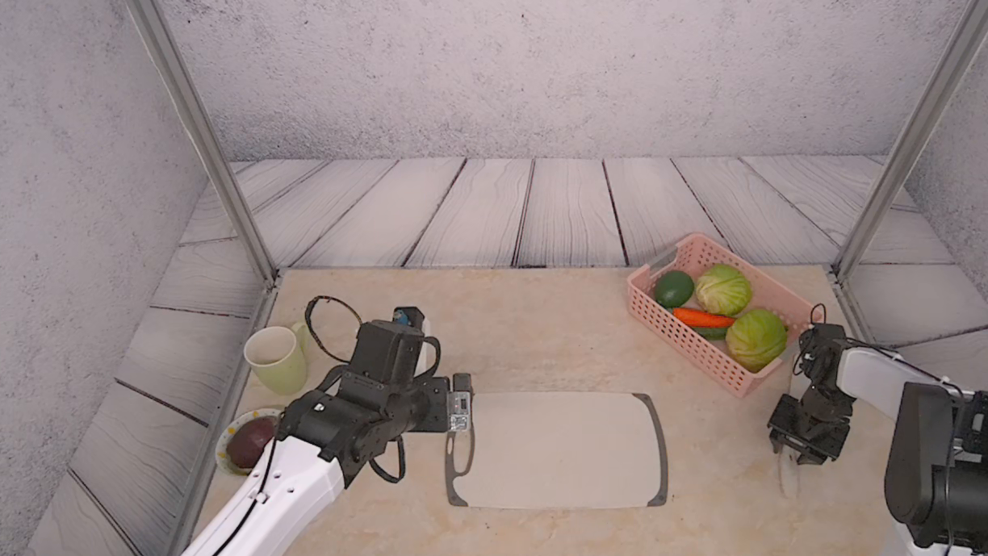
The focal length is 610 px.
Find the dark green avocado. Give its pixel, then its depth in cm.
(673, 289), 115.0 cm
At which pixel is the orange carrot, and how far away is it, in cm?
(697, 319), 112.3 cm
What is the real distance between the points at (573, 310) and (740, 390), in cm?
34.0
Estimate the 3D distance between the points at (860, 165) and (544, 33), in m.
0.614
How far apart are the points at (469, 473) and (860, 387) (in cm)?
55.9
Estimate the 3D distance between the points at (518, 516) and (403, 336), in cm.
42.5
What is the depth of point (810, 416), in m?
0.840
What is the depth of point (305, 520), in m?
0.504
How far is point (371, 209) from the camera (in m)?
1.158
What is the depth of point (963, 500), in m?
0.515
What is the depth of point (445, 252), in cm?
124.2
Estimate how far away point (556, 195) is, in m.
1.135
